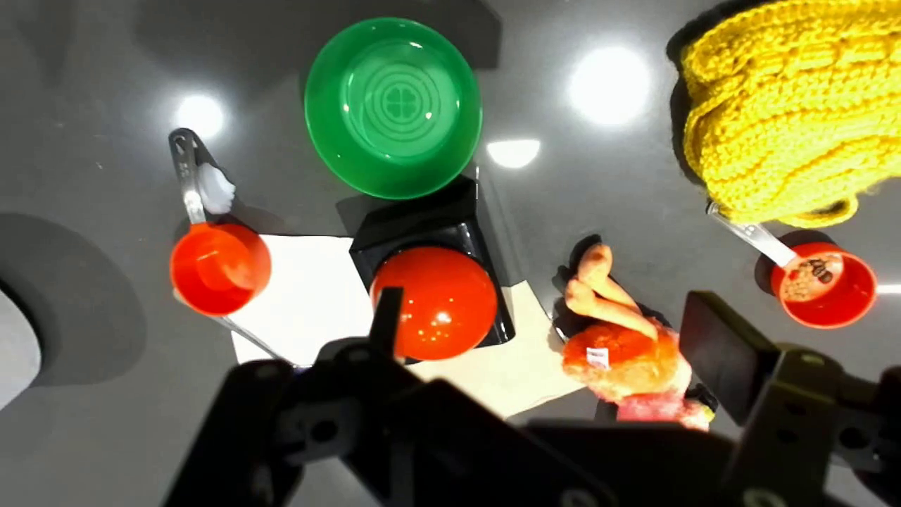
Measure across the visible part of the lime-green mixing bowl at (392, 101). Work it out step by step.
Real size ≈ 12.0 cm
Edge pixels: (305, 108), (481, 108)
Size in the image = 481 - 305 = 176 px
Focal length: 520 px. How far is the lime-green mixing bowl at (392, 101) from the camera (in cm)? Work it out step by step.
Depth = focal length * real size / size in the image = 520 * 12.0 / 176 = 35.5 cm
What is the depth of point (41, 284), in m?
0.483
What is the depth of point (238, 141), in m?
0.412
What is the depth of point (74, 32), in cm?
37.8
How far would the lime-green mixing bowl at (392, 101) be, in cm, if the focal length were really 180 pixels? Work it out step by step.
Depth = focal length * real size / size in the image = 180 * 12.0 / 176 = 12.3 cm
